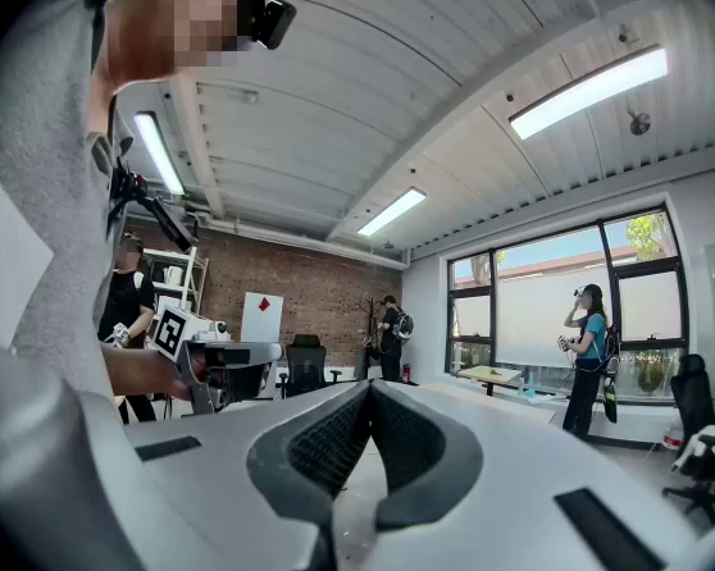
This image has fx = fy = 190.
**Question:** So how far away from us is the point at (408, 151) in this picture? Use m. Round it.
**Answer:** Looks like 1.37 m.

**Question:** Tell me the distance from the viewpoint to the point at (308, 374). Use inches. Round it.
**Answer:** It's 85 in away.

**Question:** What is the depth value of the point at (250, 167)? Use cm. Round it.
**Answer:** Maybe 191 cm.

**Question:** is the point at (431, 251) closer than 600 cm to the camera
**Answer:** Yep.

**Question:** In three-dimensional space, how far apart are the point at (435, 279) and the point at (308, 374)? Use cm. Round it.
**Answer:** It comes to 266 cm.

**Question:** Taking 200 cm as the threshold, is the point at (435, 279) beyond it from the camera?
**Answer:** Yep.

